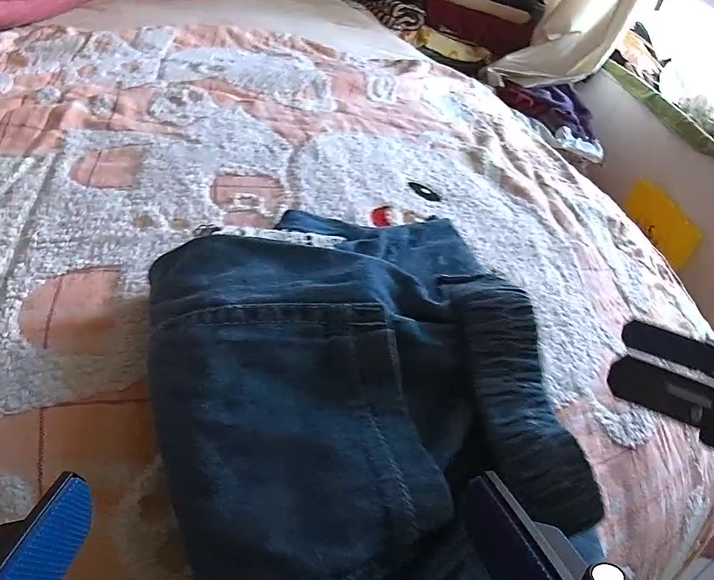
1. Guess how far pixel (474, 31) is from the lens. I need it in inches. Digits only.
63.8
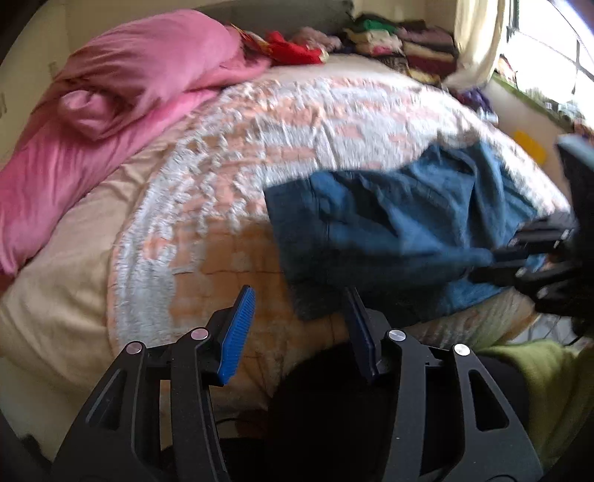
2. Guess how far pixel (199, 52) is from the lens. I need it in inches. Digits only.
12.5
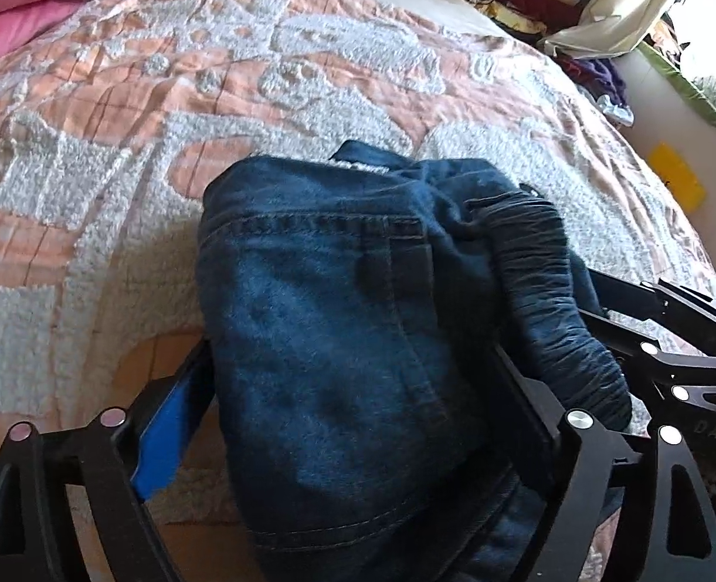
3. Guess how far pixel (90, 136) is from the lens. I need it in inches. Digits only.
6.5
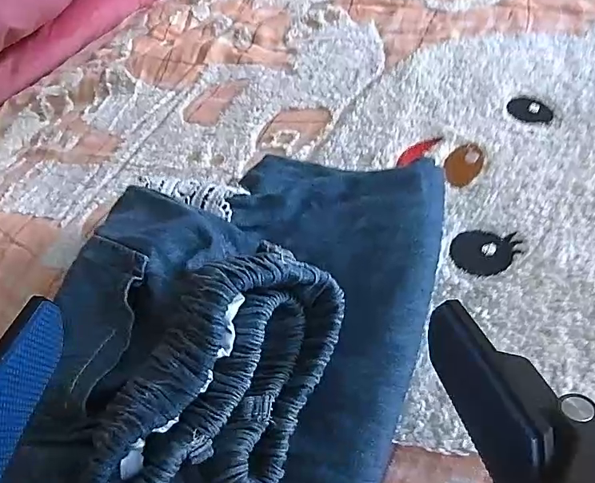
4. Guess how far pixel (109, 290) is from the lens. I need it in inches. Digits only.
8.8
